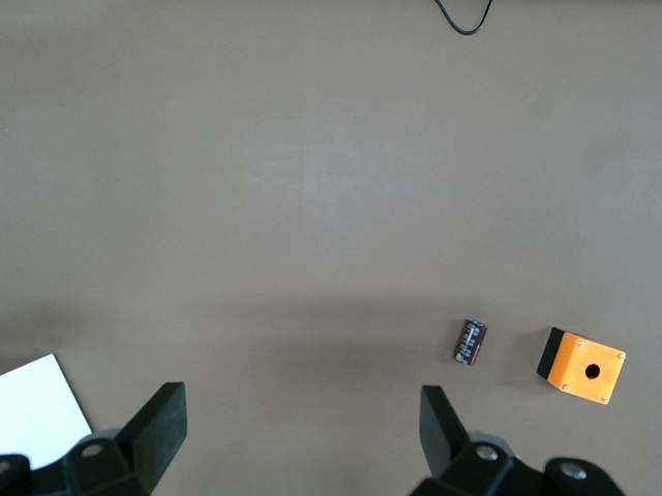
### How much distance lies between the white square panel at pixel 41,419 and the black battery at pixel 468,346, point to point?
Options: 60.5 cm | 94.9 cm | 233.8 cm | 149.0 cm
60.5 cm

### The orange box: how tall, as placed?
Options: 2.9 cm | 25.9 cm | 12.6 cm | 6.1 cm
6.1 cm

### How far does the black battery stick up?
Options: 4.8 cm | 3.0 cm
3.0 cm

